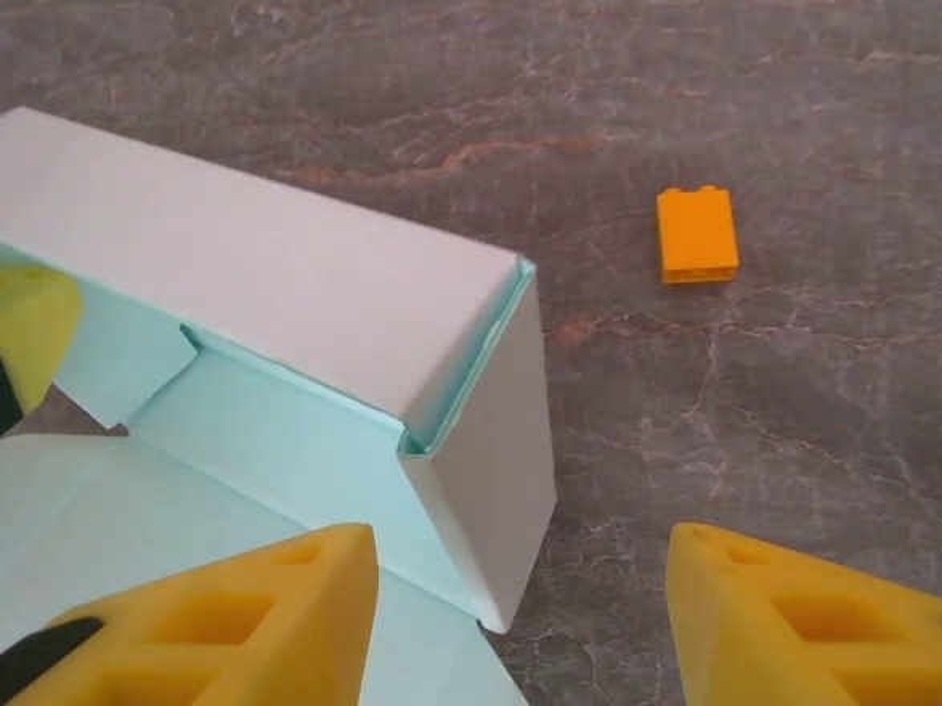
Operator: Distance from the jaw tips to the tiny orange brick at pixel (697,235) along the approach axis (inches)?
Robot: Close to 7.7 inches.
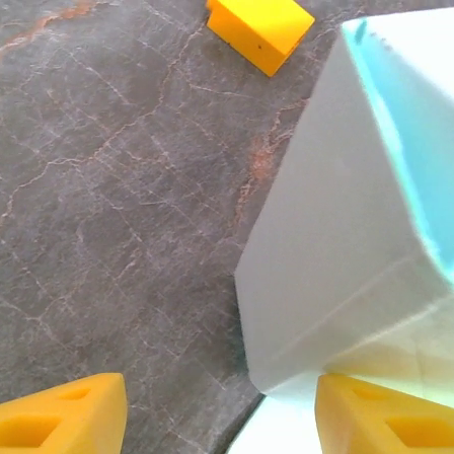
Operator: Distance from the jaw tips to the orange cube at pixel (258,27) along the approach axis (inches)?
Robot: Close to 5.0 inches.
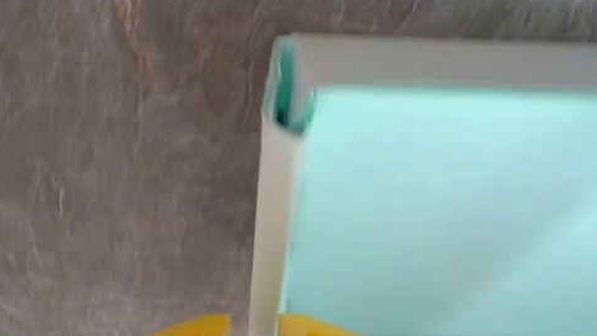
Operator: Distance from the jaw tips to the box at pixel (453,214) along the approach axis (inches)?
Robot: Close to 1.7 inches.
